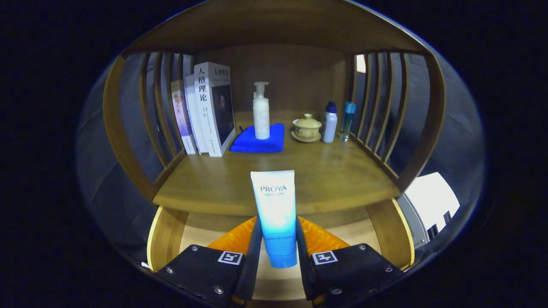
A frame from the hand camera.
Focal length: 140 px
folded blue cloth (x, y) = (257, 143)
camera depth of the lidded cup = 35.2 cm
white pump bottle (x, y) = (261, 111)
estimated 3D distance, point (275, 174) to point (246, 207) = 12.3 cm
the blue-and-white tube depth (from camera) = 12.2 cm
